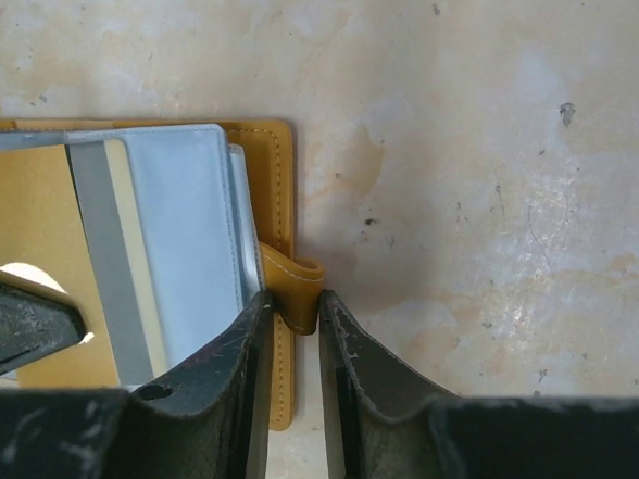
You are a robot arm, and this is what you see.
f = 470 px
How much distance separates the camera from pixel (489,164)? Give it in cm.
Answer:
13.2
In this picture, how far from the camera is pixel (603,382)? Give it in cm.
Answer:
13.8
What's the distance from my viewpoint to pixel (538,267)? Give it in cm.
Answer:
13.5
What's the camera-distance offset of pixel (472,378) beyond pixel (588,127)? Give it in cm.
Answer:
2.3
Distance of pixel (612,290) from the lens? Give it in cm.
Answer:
13.2
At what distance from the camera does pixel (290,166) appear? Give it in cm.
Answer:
14.3
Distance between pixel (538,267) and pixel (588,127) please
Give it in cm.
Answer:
4.0
